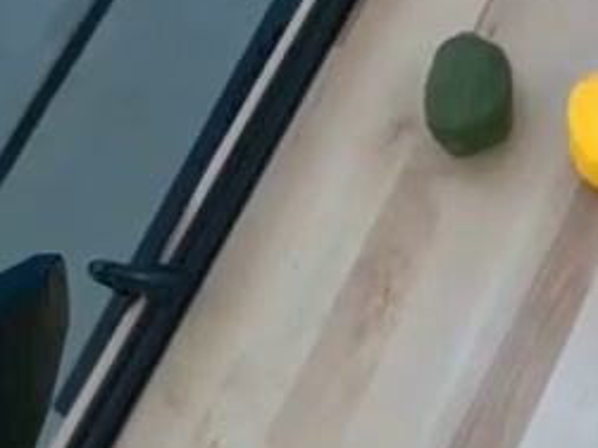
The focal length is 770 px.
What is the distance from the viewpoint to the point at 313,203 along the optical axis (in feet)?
1.682

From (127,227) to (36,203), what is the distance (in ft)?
1.044

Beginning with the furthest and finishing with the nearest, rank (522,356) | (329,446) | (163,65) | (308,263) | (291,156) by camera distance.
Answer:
1. (163,65)
2. (291,156)
3. (308,263)
4. (329,446)
5. (522,356)

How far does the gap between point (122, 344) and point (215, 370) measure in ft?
0.223

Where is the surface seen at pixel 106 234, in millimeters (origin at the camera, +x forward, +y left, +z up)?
(1771, 445, -23)

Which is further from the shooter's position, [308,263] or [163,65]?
[163,65]

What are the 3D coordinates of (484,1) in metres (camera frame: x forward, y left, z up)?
(0.511, -0.125, 0.150)

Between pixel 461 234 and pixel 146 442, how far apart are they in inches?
9.39

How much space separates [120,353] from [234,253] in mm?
100

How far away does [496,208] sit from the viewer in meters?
0.456

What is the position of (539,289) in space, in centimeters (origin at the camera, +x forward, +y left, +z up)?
(43.0, -13.1, -3.5)

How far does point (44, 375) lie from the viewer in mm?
99

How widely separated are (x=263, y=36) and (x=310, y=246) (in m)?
0.528

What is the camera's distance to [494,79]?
0.443 meters

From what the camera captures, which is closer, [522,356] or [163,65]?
[522,356]

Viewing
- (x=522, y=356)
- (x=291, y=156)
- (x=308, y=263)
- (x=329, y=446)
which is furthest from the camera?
(x=291, y=156)

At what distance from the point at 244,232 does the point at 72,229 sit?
1.396 meters

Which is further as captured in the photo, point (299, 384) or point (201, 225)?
point (201, 225)

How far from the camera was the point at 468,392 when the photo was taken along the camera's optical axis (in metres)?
0.428

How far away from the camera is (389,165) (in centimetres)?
49.7

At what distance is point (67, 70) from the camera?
2055 millimetres

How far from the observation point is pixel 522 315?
1.408 ft

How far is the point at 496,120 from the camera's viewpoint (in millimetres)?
446
